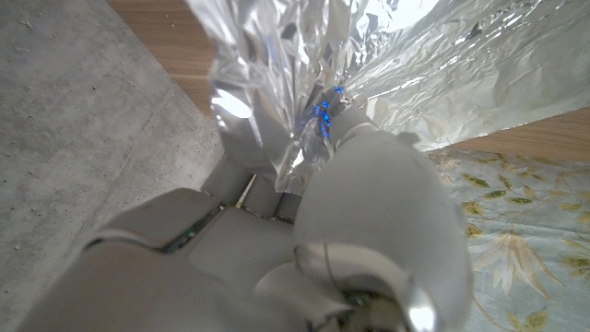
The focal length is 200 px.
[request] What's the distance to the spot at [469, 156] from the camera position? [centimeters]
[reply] 47 cm.
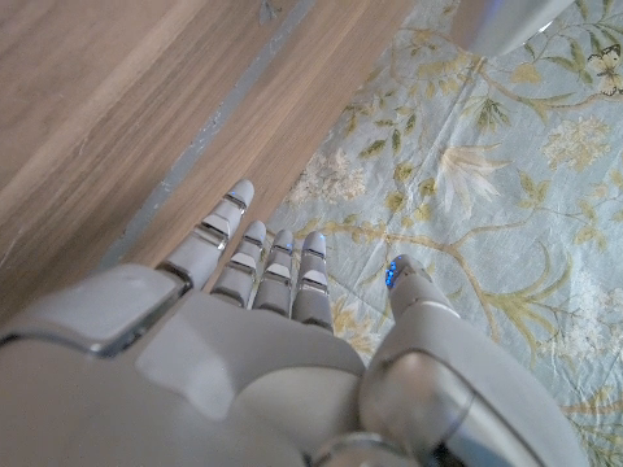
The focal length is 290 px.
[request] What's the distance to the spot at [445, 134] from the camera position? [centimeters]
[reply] 49 cm.
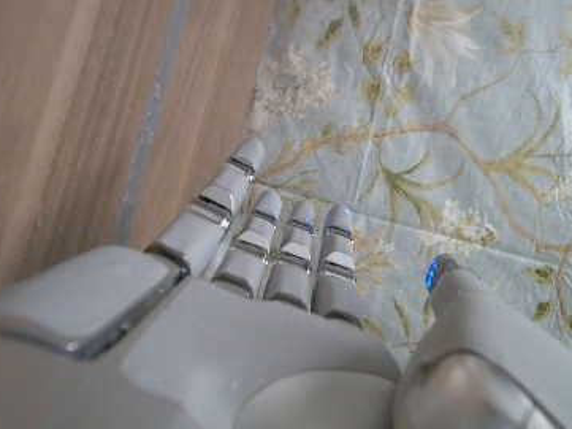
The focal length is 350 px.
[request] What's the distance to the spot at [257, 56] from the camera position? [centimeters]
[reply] 47 cm.
